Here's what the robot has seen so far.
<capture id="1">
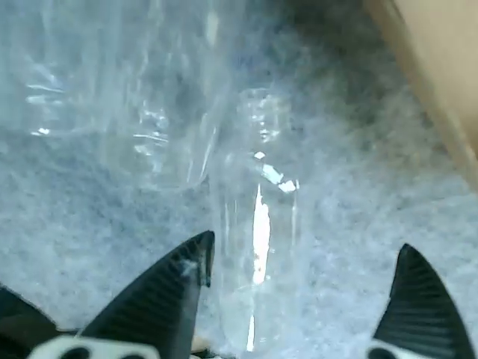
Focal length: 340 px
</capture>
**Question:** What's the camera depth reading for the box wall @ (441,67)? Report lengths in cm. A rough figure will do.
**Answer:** about 13 cm

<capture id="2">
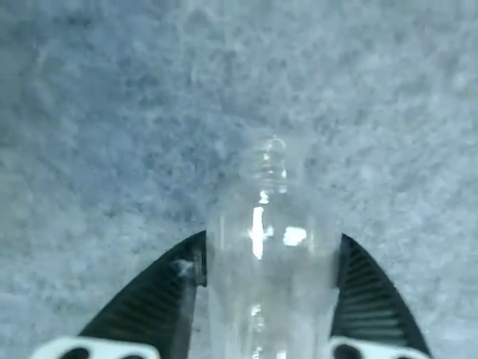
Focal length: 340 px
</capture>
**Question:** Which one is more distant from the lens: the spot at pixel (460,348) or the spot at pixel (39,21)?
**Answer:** the spot at pixel (460,348)

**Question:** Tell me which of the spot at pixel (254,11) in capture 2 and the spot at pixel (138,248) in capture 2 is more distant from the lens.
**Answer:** the spot at pixel (138,248) in capture 2

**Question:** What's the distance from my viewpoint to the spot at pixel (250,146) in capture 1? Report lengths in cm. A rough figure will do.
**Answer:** about 15 cm

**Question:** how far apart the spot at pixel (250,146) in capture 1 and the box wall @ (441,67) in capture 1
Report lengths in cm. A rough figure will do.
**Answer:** about 8 cm

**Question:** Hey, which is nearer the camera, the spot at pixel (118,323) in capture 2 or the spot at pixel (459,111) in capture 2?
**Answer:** the spot at pixel (118,323) in capture 2

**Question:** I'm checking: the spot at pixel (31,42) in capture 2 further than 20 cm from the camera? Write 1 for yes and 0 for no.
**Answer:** 0

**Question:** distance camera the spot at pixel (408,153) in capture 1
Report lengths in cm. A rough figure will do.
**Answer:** about 14 cm

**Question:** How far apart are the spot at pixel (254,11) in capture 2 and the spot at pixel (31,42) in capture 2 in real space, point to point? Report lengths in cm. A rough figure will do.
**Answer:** about 7 cm

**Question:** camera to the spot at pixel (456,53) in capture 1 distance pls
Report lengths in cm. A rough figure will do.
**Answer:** about 12 cm

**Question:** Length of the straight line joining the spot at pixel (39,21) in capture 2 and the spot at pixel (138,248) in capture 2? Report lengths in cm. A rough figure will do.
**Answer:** about 8 cm

